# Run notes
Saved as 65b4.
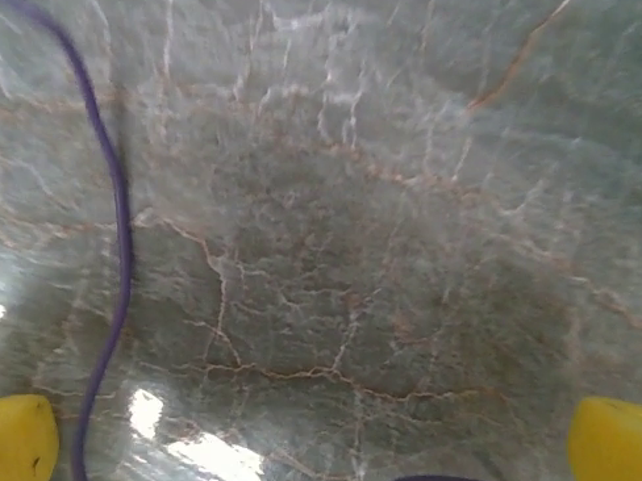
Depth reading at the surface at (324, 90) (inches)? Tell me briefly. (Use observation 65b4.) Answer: About 4 inches.
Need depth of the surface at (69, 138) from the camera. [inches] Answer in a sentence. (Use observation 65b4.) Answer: I'd estimate 3 inches.
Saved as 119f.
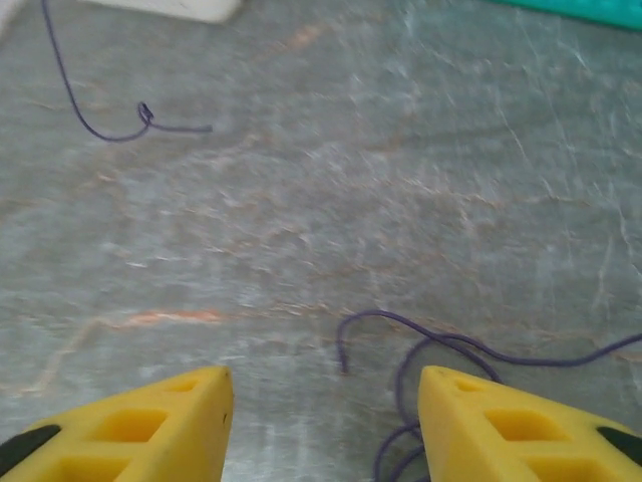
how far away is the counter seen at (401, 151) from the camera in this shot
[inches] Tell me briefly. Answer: Maybe 7 inches.
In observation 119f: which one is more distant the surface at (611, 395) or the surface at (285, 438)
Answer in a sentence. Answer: The surface at (285, 438) is more distant.
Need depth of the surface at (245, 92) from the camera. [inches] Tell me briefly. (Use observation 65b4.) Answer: Somewhere near 3 inches.
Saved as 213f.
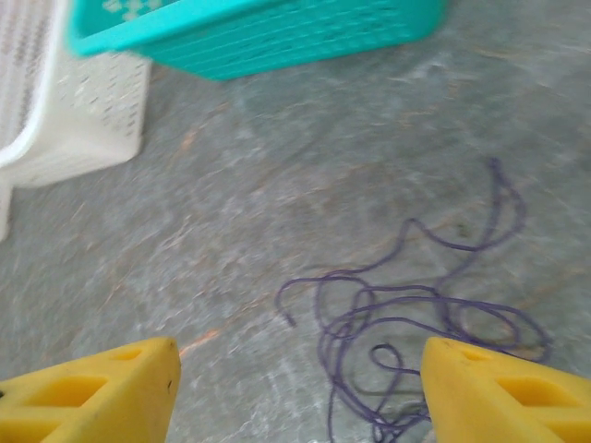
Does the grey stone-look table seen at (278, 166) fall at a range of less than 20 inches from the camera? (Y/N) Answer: Y.
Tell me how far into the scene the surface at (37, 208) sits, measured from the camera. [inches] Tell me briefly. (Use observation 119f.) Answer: Around 10 inches.
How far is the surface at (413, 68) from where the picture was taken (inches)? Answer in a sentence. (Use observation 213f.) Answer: I'd say 9 inches.
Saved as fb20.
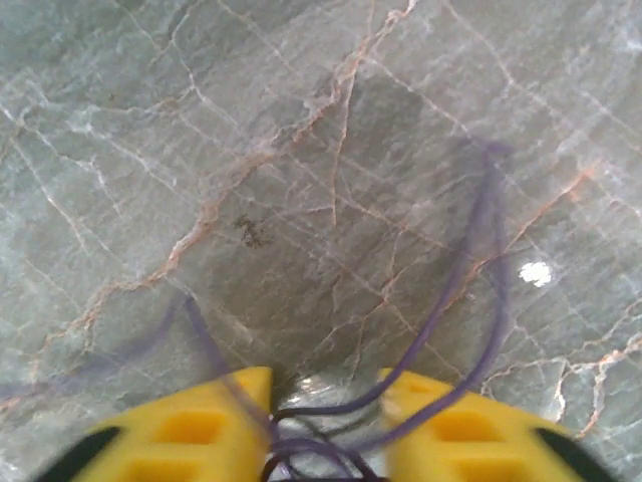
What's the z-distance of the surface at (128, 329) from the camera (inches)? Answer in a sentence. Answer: The surface at (128, 329) sits about 4 inches away.
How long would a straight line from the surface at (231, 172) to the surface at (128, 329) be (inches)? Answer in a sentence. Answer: The distance is about 2 inches.
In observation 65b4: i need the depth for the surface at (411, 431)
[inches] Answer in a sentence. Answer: I'd estimate 4 inches.
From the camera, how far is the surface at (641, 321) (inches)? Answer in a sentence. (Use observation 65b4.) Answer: I'd estimate 4 inches.
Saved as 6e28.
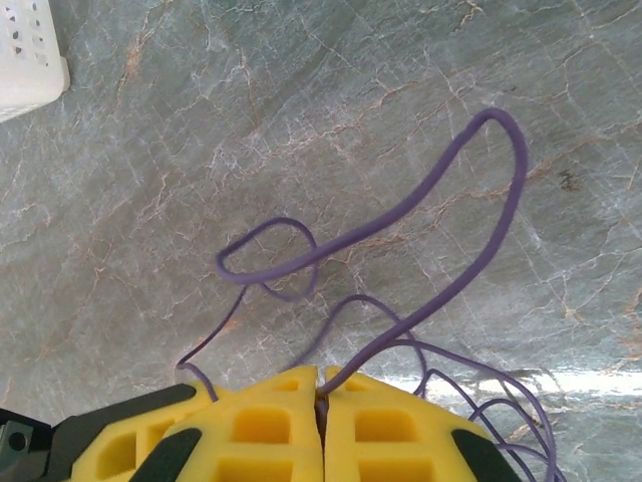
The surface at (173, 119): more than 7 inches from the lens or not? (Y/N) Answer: Y.
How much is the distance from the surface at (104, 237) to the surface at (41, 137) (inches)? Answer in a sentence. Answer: My estimate is 4 inches.
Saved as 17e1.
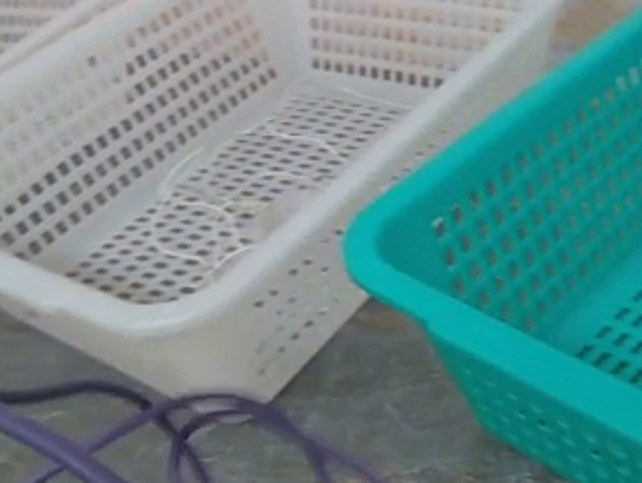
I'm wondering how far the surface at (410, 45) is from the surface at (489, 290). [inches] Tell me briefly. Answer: 10 inches or so.
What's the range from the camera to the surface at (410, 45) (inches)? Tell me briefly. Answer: Estimated at 23 inches.
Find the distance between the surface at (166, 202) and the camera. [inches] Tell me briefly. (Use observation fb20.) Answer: Estimated at 3 inches.
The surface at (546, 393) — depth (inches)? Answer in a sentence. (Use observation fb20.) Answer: Its depth is about 4 inches.
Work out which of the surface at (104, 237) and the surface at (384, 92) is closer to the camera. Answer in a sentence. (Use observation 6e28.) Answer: The surface at (384, 92) is nearer.
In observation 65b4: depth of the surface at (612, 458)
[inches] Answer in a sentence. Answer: Its depth is about 3 inches.
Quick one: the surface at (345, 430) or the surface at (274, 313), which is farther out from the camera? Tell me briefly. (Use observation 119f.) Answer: The surface at (274, 313), I'd say.
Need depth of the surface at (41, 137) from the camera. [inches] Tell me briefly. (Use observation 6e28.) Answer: Maybe 12 inches.
